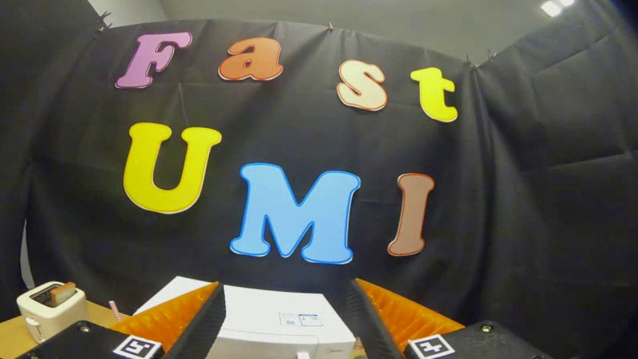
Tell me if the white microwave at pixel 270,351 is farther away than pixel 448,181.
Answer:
no
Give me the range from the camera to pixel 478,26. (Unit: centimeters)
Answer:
About 145.1 cm.
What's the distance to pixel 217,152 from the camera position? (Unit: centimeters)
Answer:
Approximately 71.9 cm.
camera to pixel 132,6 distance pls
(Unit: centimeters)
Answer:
Approximately 118.6 cm.
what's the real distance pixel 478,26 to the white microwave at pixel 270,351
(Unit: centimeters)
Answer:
~249.0 cm
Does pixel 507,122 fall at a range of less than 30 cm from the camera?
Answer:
no
